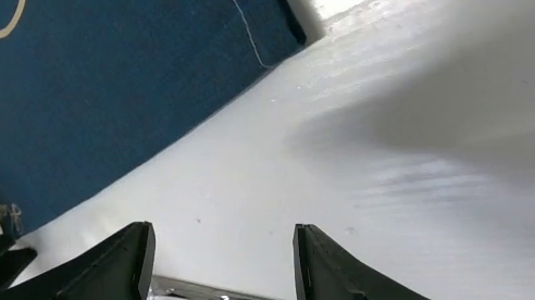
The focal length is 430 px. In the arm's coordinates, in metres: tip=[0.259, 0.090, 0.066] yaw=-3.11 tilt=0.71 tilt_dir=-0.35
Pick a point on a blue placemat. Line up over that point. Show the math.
Blue placemat: at (61, 47)
Spot straight below the gripper: (303, 164)
Offset right in the image ~ -0.158 m
Offset up in the image ~ 0.021 m
Image right, in the arm's axes = (cos(yaw), sin(yaw)) = (cos(-3.11), sin(-3.11)) = (-1.000, -0.032)
Image up, in the arm's axes = (-sin(yaw), cos(yaw)) = (0.032, -1.000)
Move = offset right * image right + offset up * image up = -0.158 * (-1.000, -0.032) + 0.021 * (0.032, -1.000) = (0.159, -0.016) m
Target = tip + move = (0.259, 0.090) + (0.159, -0.016) = (0.418, 0.074) m
Length of the move = sqrt(0.159**2 + (-0.016)**2) = 0.160 m
Already lined up (within 0.02 m)? 0.160 >= 0.02, so no
